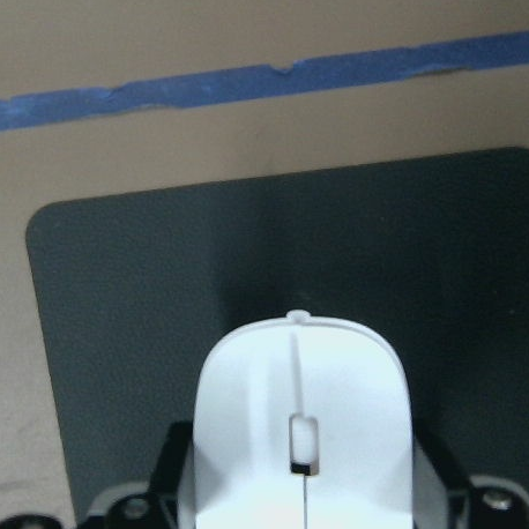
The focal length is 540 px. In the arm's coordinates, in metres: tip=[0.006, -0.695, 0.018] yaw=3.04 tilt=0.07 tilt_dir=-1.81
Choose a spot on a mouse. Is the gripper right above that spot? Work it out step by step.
Mouse: pixel (298, 427)
Where the gripper would land: (298, 447)
Gap right in the image: about -0.002 m
Gap up in the image: about 0.015 m
Image right, in the arm's axes = (cos(yaw), sin(yaw)) = (cos(3.04), sin(3.04)) = (-0.995, 0.101)
Image up, in the arm's axes = (-sin(yaw), cos(yaw)) = (-0.101, -0.995)
Move = gap right * image right + gap up * image up = -0.002 * (-0.995, 0.101) + 0.015 * (-0.101, -0.995) = (0.000, -0.015) m
Goal = tip + move = (0.006, -0.695) + (0.000, -0.015) = (0.006, -0.710) m
Length of the move = sqrt(0.000^2 + (-0.015)^2) = 0.015 m
Lined up (within 0.02 m)? 0.015 < 0.02, so yes
